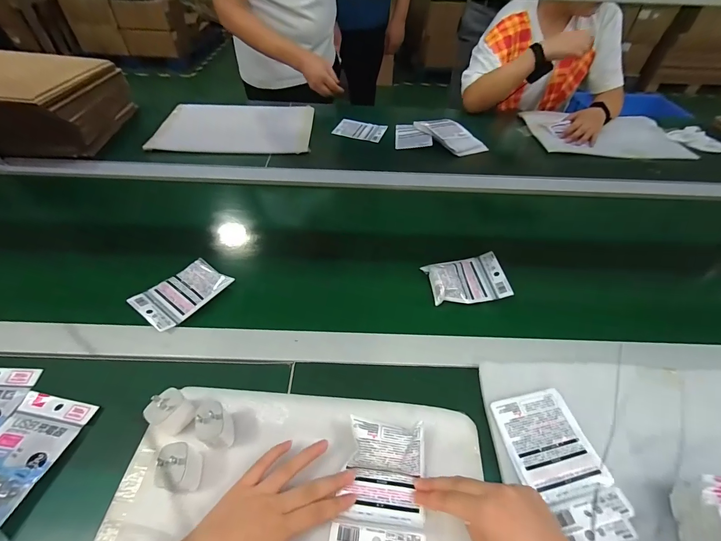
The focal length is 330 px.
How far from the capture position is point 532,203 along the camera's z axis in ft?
3.731

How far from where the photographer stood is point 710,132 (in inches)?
37.97

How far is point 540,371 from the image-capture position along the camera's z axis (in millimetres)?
463

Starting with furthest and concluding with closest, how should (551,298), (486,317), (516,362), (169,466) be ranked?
(486,317) → (551,298) → (516,362) → (169,466)

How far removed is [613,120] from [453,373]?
102.1cm

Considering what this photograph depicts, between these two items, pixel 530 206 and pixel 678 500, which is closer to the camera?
pixel 678 500

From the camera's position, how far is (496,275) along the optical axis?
1.901 ft

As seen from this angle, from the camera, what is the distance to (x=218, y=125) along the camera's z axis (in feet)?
3.209

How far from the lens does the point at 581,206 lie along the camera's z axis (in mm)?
1017

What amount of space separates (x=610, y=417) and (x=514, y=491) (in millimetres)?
210

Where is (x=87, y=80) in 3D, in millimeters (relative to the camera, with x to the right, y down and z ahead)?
(-666, -463, 818)

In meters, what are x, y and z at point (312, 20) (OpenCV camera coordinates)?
(-0.146, -0.758, 1.014)

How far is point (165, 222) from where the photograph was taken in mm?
908

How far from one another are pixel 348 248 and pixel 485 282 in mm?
400

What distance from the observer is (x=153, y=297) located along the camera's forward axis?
0.538 m

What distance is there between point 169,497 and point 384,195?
1.215 metres

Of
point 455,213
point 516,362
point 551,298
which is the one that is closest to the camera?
point 516,362

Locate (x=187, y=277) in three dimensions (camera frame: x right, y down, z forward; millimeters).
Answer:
(-288, 12, 559)

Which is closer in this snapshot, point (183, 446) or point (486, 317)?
point (183, 446)

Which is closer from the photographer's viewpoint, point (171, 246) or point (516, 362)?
point (516, 362)

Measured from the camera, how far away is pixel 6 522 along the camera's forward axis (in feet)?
1.134

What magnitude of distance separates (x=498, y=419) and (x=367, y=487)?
0.182m

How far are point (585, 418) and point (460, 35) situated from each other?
5.651ft
